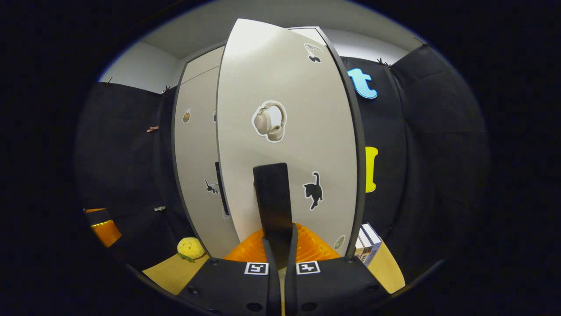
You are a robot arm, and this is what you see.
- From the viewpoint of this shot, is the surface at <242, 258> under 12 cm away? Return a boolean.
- true
